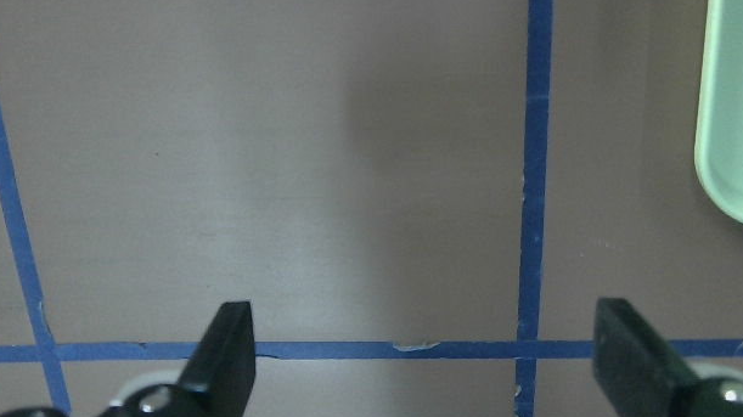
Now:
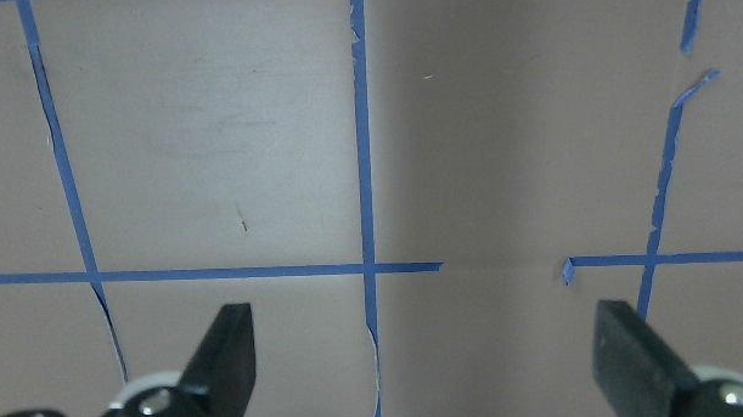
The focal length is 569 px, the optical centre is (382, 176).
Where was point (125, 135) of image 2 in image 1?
out of view
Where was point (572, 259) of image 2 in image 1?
out of view
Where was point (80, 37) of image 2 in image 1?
hidden
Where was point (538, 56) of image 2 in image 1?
out of view
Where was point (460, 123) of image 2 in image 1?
out of view
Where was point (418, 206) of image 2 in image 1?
out of view
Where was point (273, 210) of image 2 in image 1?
out of view
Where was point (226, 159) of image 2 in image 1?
out of view
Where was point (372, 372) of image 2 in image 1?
out of view
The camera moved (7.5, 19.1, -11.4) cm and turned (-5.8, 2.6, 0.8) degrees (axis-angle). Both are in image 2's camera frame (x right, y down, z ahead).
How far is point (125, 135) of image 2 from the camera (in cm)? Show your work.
Same point in image 1: out of view, so can't triangulate
Depth by eye ≈ 43.5 cm
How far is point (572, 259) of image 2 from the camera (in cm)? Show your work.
Same point in image 1: out of view, so can't triangulate
Depth by eye ≈ 47.7 cm
